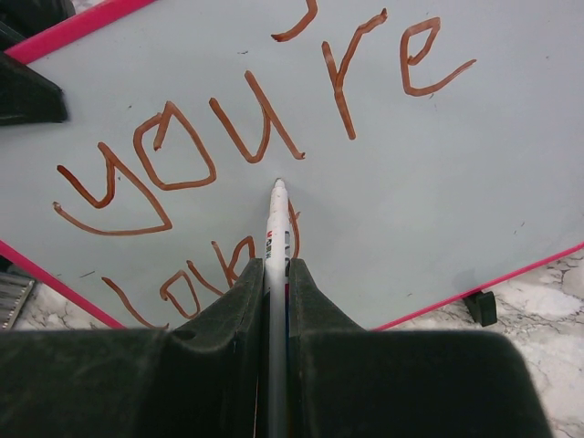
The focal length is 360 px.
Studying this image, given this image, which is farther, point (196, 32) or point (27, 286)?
point (27, 286)

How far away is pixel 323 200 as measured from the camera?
19.7 cm

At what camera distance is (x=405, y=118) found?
17.4 centimetres

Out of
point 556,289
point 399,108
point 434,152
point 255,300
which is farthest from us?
point 556,289

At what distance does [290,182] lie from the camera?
18.4cm

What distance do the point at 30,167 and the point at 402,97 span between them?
0.543 feet

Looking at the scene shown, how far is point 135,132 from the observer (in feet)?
0.488

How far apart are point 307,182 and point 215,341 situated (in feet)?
0.415

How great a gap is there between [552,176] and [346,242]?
5.44 inches

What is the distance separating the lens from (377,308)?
285 millimetres

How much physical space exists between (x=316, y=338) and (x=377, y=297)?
252 millimetres

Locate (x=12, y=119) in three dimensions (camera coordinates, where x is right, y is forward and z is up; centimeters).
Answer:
(-10.3, 12.9, 3.7)

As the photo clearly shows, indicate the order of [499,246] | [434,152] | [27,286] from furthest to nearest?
[27,286] → [499,246] → [434,152]

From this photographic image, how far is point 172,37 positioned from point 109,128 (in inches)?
1.78

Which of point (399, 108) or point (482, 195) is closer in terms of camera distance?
point (399, 108)

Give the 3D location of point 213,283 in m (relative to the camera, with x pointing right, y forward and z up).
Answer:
(-0.050, 0.222, -0.039)

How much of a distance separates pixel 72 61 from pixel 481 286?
0.310m

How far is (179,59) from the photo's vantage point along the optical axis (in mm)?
134

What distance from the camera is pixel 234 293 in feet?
0.340

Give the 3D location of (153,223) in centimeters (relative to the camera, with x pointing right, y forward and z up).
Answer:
(-7.1, 18.1, -0.1)

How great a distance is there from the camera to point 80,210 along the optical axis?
16.6 cm

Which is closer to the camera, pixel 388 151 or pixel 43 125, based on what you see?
pixel 43 125

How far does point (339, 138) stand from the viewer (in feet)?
0.569
